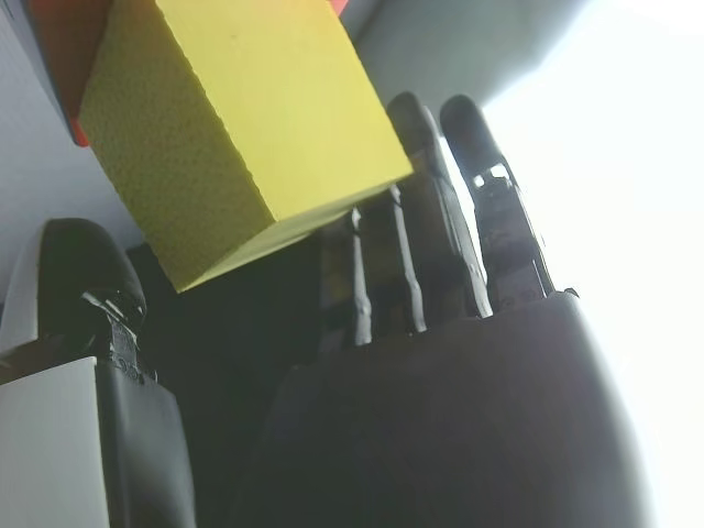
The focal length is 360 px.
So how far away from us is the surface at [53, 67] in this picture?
9cm
